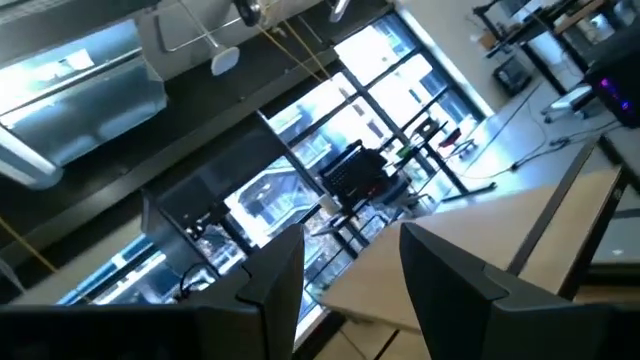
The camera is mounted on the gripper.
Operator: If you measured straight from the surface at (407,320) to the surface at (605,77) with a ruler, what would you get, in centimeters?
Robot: 262.5 centimeters
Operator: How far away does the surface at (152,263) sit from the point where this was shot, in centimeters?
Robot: 299.3 centimeters
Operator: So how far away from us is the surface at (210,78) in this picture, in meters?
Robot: 3.266 meters
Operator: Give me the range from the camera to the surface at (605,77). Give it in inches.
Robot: 82.6 inches
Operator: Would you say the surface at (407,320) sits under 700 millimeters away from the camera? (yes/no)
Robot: Yes
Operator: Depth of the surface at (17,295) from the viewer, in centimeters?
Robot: 270.0 centimeters
